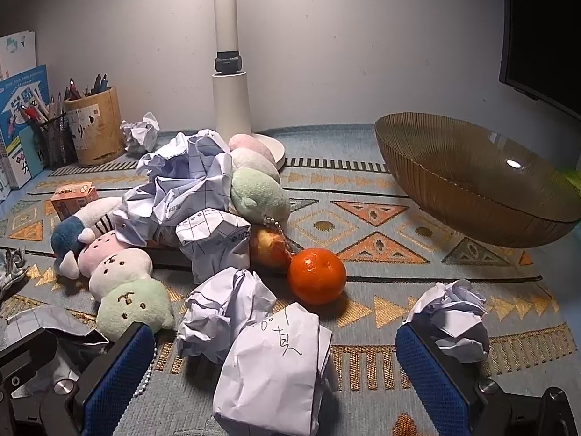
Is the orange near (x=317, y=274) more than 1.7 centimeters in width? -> yes
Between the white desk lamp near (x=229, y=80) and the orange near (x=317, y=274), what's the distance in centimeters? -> About 27.9 centimeters.
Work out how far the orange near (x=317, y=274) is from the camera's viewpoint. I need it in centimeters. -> 17.7 centimeters, roughly.
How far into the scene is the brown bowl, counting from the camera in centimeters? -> Somewhere near 33.6 centimeters.
